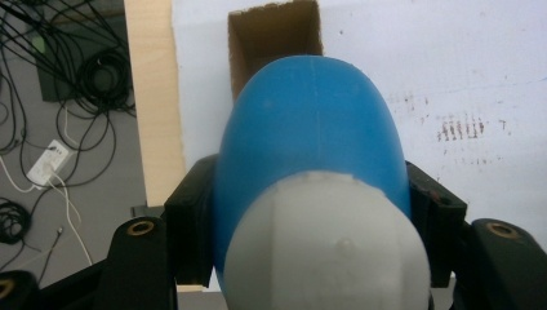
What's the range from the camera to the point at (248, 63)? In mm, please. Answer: 439
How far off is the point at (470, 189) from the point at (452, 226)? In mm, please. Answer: 459
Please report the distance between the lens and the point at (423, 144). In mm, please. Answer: 446
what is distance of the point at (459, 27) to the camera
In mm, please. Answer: 435
